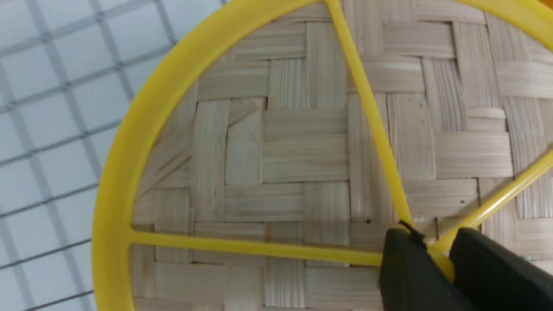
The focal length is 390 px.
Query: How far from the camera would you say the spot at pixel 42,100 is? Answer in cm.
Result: 26.2 cm
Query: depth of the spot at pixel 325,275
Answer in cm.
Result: 12.2 cm
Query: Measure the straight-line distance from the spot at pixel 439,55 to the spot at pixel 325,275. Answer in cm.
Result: 8.0 cm
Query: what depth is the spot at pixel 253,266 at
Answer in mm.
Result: 125 mm
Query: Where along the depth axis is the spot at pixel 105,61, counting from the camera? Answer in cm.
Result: 26.3 cm
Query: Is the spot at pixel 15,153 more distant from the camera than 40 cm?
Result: no
